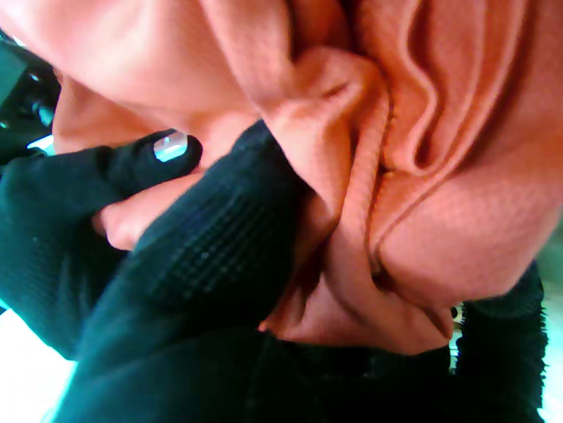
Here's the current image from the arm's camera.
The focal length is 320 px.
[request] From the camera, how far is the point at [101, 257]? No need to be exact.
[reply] About 15 cm from the camera.
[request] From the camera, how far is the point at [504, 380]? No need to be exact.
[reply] About 8 cm from the camera.
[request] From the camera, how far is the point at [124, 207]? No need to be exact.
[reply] About 13 cm from the camera.
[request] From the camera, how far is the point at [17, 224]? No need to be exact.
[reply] About 14 cm from the camera.
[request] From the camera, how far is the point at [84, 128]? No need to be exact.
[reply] About 15 cm from the camera.
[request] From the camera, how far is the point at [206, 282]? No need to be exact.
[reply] About 6 cm from the camera.
